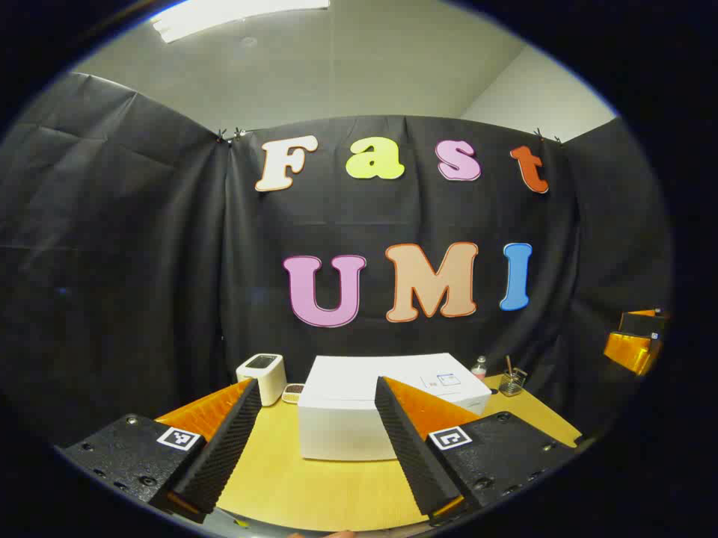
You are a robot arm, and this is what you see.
**Question:** Need depth of the surface at (392, 125) from the camera.
**Answer:** 87.9 cm

**Question:** How far is the surface at (288, 125) from me, looking through this camera?
**Answer:** 94.6 cm

**Question:** What's the distance from my viewpoint to the surface at (499, 323)?
**Answer:** 81.1 cm

**Question:** How far does the surface at (199, 226) sit from the surface at (392, 125)?
**Answer:** 95.2 cm

**Question:** Find the distance between the surface at (352, 237) and the camera.
**Answer:** 85.9 cm

**Question:** the depth at the surface at (422, 145)?
**Answer:** 85.7 cm

**Question:** How far back from the lens is the surface at (297, 300)?
**Answer:** 87.8 cm

**Question:** How far from the camera would you say the surface at (199, 226) is?
**Answer:** 77.0 cm

